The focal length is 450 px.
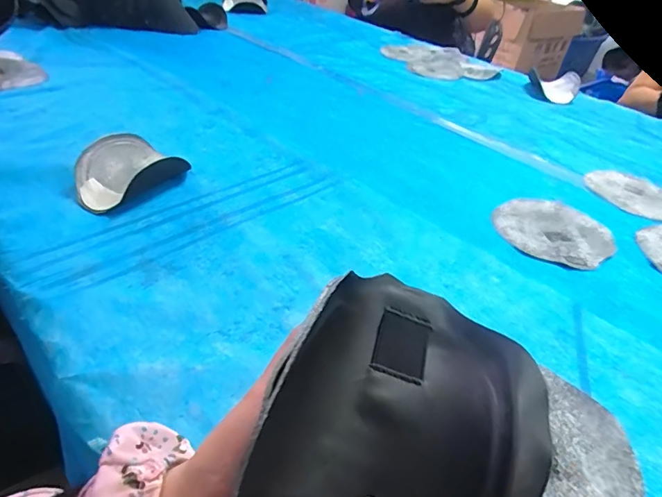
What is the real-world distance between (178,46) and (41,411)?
0.94m

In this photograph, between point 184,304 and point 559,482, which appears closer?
point 559,482

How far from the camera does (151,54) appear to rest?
3.748ft

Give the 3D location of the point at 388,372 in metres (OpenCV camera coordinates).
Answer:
(0.027, 0.059, 0.213)

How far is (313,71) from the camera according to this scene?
3.431 feet

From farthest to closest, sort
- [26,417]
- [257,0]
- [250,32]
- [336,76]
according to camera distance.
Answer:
1. [257,0]
2. [250,32]
3. [336,76]
4. [26,417]

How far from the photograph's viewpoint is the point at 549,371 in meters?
0.40

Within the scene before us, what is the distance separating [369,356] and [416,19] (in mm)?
1564

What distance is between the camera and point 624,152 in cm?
81.4

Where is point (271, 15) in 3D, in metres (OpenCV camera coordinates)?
(-0.185, -0.724, 1.401)

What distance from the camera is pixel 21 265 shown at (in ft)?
1.53

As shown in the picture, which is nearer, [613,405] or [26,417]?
[613,405]

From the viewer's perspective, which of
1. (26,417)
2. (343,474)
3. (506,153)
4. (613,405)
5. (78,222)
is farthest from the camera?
(506,153)

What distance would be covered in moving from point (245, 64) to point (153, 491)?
1.03 meters

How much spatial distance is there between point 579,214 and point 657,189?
0.631 ft

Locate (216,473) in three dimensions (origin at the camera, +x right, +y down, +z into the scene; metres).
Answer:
(-0.045, 0.089, 0.178)

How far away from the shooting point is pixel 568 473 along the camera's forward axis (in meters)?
0.33

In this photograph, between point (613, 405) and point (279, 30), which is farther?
point (279, 30)

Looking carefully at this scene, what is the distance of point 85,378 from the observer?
0.36m

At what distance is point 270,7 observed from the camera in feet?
4.75

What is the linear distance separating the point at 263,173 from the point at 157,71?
53.7 cm

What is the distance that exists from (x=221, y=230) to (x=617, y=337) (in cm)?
43.5

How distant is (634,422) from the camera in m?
0.37
